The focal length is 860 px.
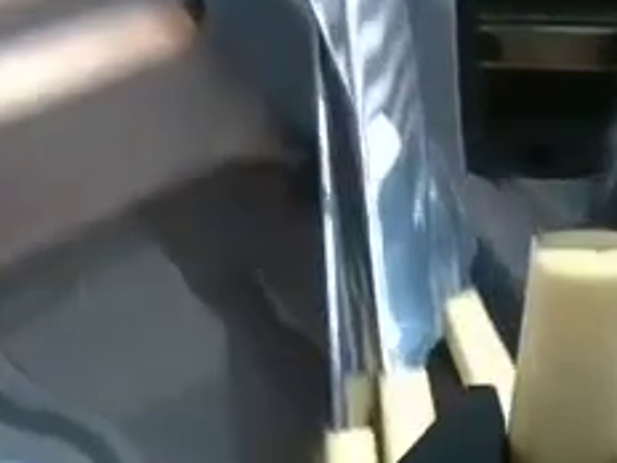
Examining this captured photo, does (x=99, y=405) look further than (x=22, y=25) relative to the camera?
No

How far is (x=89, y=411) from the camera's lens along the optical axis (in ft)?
0.70

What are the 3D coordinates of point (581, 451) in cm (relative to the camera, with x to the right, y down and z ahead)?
(2.8, 2.2, 8.4)

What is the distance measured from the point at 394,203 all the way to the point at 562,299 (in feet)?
0.33

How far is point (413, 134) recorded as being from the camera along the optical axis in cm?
18.3

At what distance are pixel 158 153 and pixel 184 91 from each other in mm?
23

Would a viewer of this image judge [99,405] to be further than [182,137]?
No

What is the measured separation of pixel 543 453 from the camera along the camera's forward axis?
8.5 cm

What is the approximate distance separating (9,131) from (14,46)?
27 millimetres

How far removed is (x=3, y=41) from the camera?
0.843ft

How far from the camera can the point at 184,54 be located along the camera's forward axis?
0.27 metres

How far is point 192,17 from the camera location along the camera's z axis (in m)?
0.28

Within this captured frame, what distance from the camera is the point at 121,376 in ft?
0.72

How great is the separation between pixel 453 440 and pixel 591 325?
1.8 cm

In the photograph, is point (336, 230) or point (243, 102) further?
point (243, 102)

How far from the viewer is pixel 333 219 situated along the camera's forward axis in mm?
184

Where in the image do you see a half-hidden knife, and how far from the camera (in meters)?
(570, 435), 0.084 meters

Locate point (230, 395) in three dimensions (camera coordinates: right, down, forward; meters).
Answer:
(-0.019, 0.042, 0.225)
